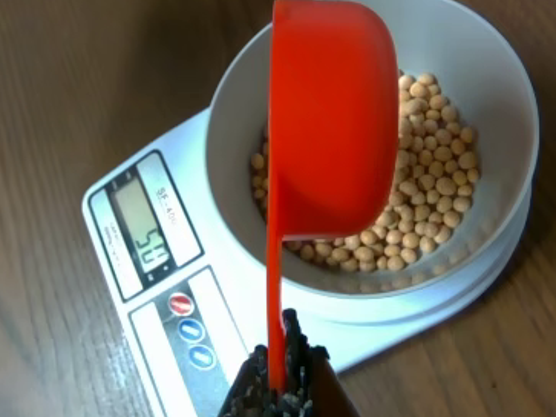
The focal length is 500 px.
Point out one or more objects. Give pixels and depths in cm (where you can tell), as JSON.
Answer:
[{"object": "bowl", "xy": [507, 115], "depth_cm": 17.9}, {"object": "beans", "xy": [421, 192], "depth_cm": 20.5}, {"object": "scoop", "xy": [328, 115]}]

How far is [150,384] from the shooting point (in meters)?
0.25

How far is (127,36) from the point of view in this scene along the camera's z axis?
32.6 cm

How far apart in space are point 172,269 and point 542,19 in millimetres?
231

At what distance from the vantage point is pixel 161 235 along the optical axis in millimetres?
263

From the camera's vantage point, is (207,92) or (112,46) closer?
(207,92)

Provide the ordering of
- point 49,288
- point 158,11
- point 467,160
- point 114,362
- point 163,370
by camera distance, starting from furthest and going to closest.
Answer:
point 158,11 > point 49,288 > point 114,362 > point 163,370 > point 467,160

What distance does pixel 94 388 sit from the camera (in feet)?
0.90

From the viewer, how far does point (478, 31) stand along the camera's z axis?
0.18 meters

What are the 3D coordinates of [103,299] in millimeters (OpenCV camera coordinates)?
(-101, 53, 285)

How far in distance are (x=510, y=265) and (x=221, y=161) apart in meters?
0.14

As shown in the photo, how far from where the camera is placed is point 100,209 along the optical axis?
0.28m

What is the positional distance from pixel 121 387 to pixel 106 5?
0.814ft

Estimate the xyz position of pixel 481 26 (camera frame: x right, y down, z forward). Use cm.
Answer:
(7.2, -6.4, 17.7)

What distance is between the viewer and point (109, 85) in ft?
1.05

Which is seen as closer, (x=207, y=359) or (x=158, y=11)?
(x=207, y=359)

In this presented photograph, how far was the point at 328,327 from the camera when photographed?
22.5cm

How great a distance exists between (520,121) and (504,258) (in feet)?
0.22
